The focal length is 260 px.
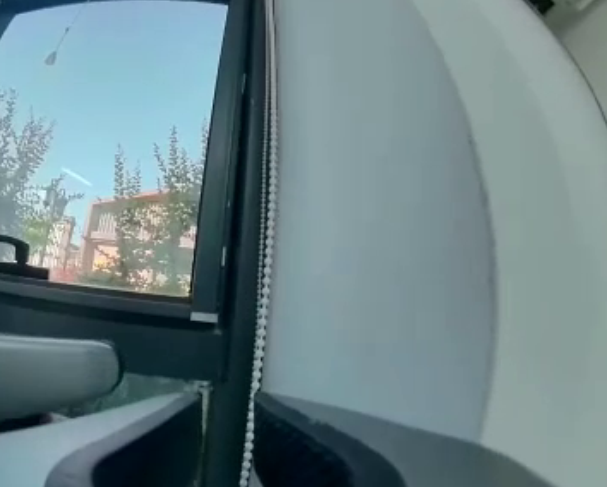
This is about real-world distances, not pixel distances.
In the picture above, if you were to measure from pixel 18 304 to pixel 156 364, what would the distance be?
201mm

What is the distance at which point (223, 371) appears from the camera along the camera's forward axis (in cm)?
27.5

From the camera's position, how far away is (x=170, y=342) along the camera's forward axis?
0.260 meters

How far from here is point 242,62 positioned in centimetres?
37.8

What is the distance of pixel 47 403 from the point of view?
0.053 metres

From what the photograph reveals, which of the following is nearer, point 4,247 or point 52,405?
point 52,405

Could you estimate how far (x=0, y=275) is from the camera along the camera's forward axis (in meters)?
0.190

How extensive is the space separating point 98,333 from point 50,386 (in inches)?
9.10

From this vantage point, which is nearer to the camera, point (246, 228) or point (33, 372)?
point (33, 372)

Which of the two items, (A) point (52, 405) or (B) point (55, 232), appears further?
(B) point (55, 232)

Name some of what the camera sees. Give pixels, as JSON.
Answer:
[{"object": "chain", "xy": [266, 232]}]

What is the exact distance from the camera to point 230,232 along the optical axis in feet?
1.029

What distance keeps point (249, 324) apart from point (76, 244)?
31.0 cm

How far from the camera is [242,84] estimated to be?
372 mm

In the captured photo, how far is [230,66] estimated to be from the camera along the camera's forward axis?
0.370 metres

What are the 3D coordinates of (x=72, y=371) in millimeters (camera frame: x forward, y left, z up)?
(65, 85, -49)

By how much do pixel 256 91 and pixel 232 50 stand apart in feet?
0.442

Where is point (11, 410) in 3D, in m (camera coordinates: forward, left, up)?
(0.040, 0.095, -0.057)
